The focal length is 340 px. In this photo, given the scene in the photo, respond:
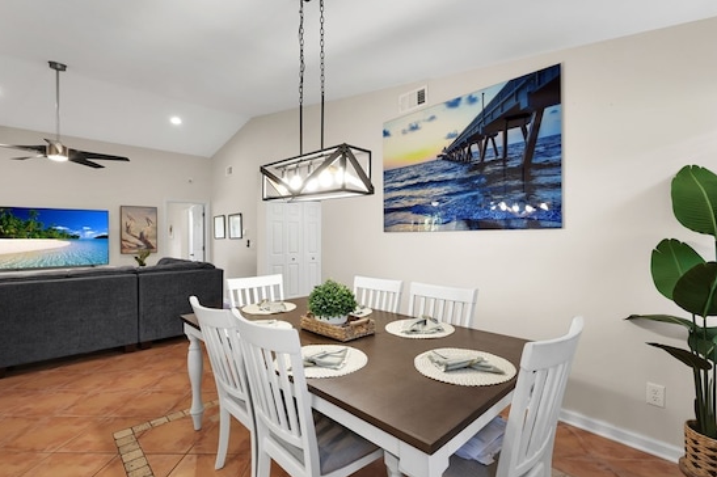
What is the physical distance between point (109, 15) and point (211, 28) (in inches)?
29.0

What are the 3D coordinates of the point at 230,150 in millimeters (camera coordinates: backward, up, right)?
(-6156, 1618, -2342)

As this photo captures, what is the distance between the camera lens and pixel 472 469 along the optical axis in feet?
3.93

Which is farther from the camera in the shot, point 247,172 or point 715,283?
point 247,172

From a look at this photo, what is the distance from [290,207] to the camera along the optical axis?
547cm

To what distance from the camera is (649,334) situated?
195cm

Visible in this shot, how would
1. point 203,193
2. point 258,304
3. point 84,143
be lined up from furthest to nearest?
point 203,193 > point 84,143 > point 258,304

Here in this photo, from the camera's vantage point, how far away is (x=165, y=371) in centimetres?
310

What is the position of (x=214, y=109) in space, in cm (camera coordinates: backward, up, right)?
(-499, 191, -213)

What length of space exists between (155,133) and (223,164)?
117 cm

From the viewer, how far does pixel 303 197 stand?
191 centimetres

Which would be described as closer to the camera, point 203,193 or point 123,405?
point 123,405

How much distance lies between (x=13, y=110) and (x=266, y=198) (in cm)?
495

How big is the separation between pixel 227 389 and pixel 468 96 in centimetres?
262

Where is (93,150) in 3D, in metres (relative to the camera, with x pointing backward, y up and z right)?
(-5.60, 1.47, -4.38)

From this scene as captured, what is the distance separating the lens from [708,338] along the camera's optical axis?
5.15ft

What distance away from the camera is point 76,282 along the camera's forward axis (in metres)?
3.20

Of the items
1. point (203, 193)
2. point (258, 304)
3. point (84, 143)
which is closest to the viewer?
point (258, 304)

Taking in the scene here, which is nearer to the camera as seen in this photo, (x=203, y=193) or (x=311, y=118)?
(x=311, y=118)

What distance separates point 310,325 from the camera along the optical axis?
182 cm

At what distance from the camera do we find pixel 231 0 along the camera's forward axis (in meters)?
2.17

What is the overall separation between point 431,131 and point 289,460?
257 cm

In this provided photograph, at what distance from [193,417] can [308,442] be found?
1.41 m
